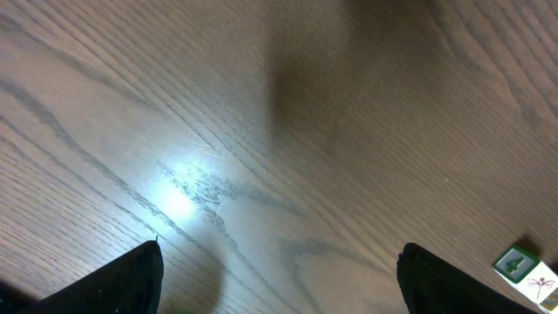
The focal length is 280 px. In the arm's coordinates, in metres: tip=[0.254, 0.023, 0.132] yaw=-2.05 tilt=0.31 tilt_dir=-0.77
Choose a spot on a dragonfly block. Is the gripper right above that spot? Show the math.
Dragonfly block: at (526, 273)
Spot straight below the gripper: (264, 170)
Offset right in the image ≈ 0.223 m
Offset up in the image ≈ -0.085 m
Image right, in the arm's axes = (cos(yaw), sin(yaw)) = (cos(-2.05), sin(-2.05)) = (-0.461, -0.887)
Image up, in the arm's axes = (-sin(yaw), cos(yaw)) = (0.887, -0.461)
Move = offset right × image right + offset up × image up = 0.223 × (-0.461, -0.887) + (-0.085) × (0.887, -0.461) = (-0.178, -0.159) m
Target = tip + move = (0.254, 0.023) + (-0.178, -0.159) = (0.076, -0.136) m
Length of the move = √((-0.178)² + (-0.159)²) = 0.239 m
Lined up (within 0.02 m)? 0.239 ≥ 0.02, so no
